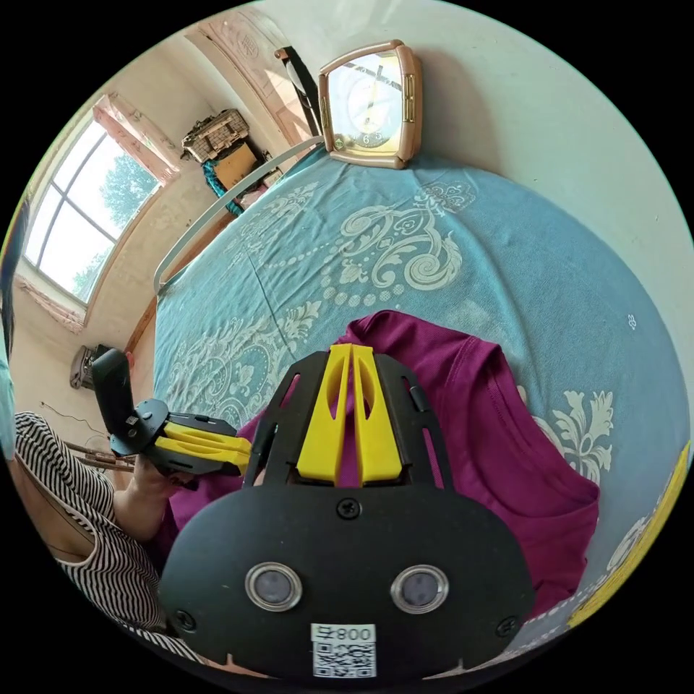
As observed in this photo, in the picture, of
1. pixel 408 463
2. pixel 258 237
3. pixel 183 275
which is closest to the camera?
pixel 408 463

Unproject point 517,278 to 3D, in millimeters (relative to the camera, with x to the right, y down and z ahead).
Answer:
(204, -89, 185)

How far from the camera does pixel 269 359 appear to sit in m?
0.276

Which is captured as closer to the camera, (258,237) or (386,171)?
(386,171)

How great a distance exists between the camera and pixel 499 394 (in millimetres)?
156

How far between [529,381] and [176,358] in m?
0.636

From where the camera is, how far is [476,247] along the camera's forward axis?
215mm

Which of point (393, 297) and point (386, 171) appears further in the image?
point (386, 171)

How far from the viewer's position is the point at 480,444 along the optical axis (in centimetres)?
15.1

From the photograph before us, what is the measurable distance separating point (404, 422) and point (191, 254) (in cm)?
352.1

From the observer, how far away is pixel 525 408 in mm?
140

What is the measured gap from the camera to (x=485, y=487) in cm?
13.5

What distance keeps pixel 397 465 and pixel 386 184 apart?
0.475 meters

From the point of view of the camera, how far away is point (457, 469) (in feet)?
0.492

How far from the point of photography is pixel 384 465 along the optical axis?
0.199 feet

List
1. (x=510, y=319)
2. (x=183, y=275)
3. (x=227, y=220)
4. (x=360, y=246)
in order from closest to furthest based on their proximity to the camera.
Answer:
(x=510, y=319)
(x=360, y=246)
(x=183, y=275)
(x=227, y=220)

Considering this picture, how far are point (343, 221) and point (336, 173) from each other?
0.264 meters

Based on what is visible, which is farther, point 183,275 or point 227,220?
point 227,220

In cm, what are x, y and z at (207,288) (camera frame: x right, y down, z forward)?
(-37.1, -16.7, 43.4)

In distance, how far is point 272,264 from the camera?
0.355 meters

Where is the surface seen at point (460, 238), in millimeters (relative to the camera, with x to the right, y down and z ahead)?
(155, -157, 229)

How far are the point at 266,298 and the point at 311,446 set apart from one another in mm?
315

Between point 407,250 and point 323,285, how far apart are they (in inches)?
5.15
